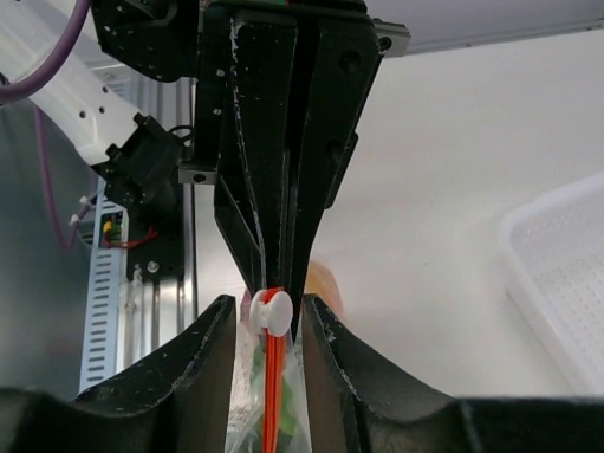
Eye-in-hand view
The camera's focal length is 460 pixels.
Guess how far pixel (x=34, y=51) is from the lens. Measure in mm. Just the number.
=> 394
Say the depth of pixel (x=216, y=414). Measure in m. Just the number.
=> 0.104
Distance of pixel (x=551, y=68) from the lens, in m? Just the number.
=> 0.710
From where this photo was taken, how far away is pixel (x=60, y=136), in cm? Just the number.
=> 67.5
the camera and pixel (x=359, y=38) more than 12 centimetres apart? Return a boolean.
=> true
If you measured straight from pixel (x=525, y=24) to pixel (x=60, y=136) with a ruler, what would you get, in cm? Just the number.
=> 78.0
